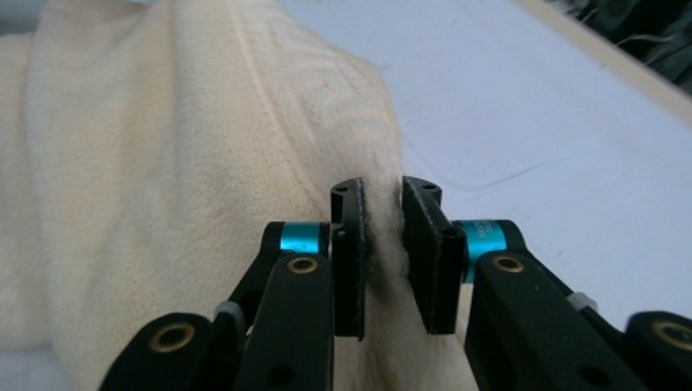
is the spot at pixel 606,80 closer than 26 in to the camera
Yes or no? yes
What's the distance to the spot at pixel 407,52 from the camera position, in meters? Looks like 0.328 m.
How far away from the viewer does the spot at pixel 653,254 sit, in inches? The spot at pixel 653,254 sits about 8.7 in away.
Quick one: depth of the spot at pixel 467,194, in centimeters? It's about 23.9 cm away.
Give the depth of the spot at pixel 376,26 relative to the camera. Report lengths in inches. It's 13.8 in away.
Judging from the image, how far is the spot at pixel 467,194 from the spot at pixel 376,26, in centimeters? Around 20.8 cm.
